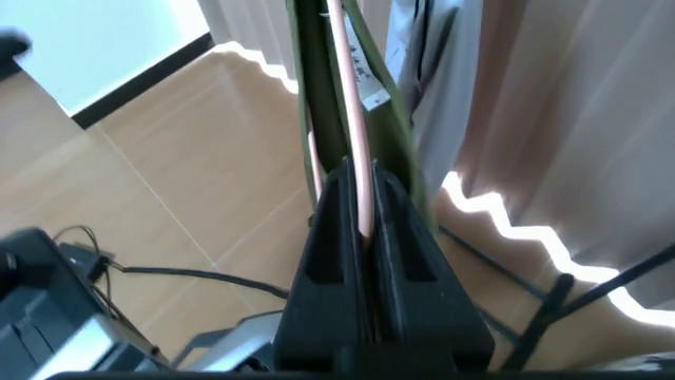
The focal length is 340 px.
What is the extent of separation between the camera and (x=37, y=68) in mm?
1538

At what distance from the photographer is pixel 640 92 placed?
59.6 cm

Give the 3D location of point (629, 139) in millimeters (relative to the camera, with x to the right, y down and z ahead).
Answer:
(582, -104, 668)

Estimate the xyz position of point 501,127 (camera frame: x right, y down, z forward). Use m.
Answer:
(0.418, -0.164, 0.857)

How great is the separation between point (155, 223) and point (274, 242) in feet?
1.68

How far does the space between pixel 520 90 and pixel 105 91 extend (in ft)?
6.29

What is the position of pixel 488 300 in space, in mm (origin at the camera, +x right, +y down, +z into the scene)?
(447, 316, 992)

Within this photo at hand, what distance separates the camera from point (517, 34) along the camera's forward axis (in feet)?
2.17

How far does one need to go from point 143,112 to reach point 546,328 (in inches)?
73.75

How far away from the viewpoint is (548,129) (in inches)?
30.32

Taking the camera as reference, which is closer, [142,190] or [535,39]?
[535,39]

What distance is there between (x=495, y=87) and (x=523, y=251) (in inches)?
21.43

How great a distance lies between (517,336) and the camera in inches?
36.47

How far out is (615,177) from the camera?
0.75 metres

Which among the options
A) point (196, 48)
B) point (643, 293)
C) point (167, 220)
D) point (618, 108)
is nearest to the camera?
point (618, 108)

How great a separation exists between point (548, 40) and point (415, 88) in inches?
13.61

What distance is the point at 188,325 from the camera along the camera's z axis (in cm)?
110.8

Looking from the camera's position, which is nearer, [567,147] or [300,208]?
[567,147]

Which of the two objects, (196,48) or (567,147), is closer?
(567,147)

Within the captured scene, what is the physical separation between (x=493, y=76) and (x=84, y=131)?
6.067ft

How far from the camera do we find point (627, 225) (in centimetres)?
82.8

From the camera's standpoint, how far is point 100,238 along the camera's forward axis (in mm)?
1334

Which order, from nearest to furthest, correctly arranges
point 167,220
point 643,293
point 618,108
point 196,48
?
point 618,108, point 643,293, point 167,220, point 196,48
